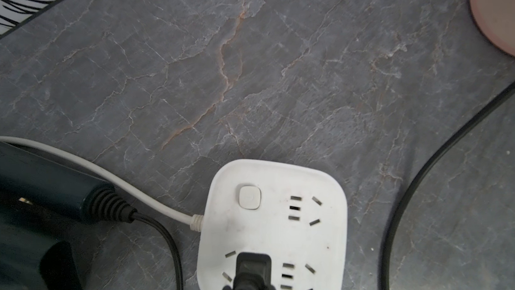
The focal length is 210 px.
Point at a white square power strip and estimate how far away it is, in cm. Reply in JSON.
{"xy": [276, 231], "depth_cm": 14.2}
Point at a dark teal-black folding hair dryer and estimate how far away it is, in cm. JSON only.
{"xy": [16, 211], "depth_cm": 14.9}
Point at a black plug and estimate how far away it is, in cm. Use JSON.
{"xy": [254, 265], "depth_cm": 10.4}
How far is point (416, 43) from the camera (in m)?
0.189
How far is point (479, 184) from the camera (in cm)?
17.1
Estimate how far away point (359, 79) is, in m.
0.186
